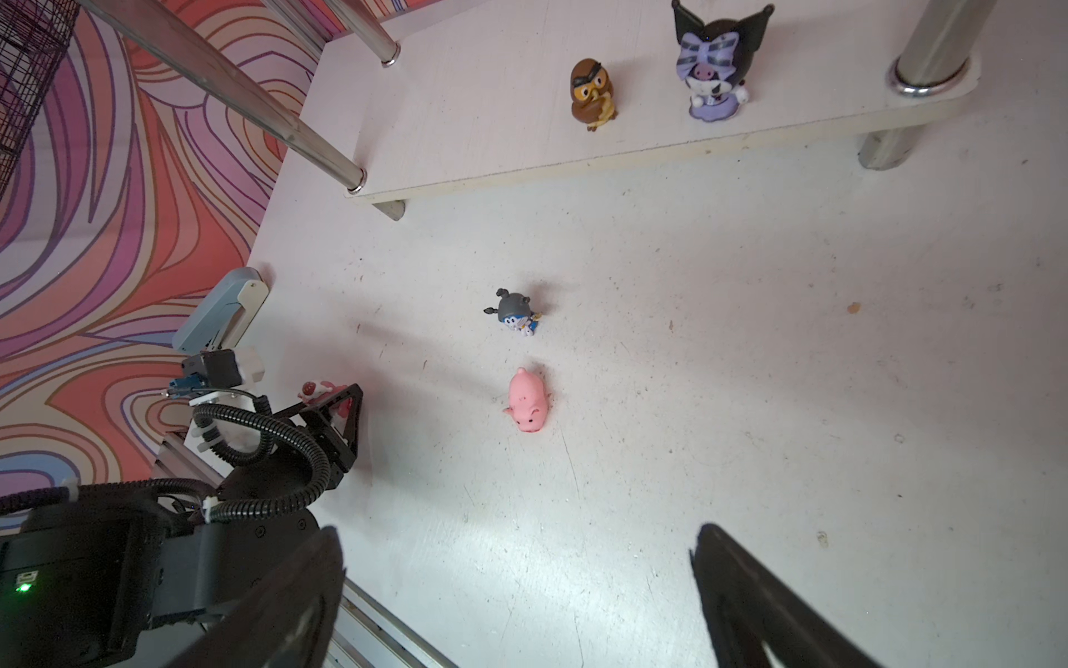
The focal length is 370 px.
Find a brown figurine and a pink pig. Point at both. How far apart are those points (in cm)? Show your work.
Brown figurine: pixel (591, 84), depth ≈ 26.4 cm
Pink pig: pixel (528, 404), depth ≈ 31.3 cm
Difference across the image ≈ 22.3 cm
Depth difference = 31.3 - 26.4 = 4.9 cm
Distance = √(difference across the image² + depth difference²) = √(22.3² + 4.9²) = 22.8 cm
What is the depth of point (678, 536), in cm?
26.3
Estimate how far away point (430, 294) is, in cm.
42.8
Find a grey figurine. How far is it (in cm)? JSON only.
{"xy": [513, 312], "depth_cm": 32.5}
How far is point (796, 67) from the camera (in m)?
0.239
